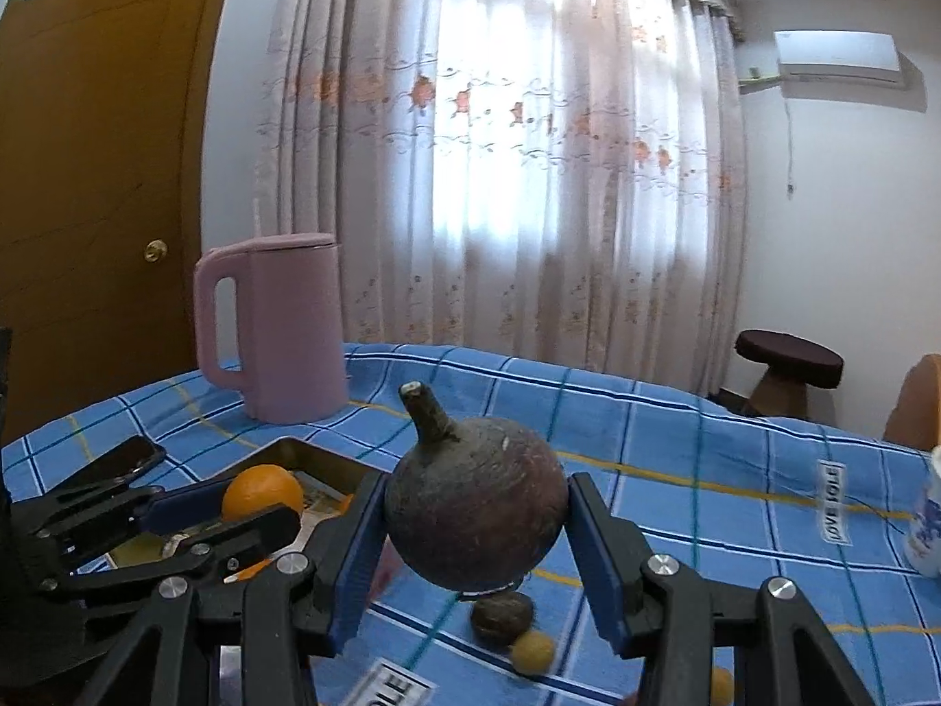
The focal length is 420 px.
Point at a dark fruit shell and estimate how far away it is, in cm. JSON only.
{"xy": [478, 496], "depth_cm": 9.3}
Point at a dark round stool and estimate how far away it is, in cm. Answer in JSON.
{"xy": [795, 363], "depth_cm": 148.9}
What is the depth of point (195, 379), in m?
0.488
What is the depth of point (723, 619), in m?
0.061
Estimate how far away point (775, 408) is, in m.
1.609
